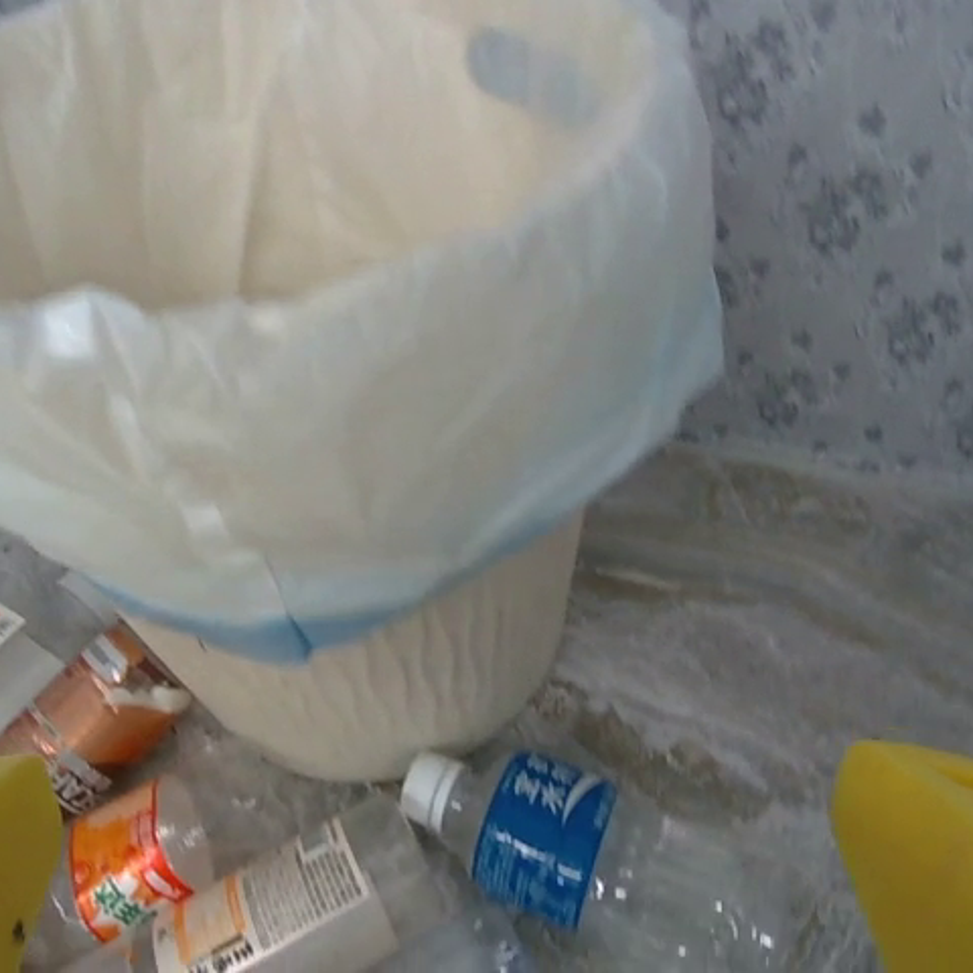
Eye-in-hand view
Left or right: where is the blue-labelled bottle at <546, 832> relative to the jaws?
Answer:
right
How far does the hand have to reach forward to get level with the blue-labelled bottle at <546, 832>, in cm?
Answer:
15.7
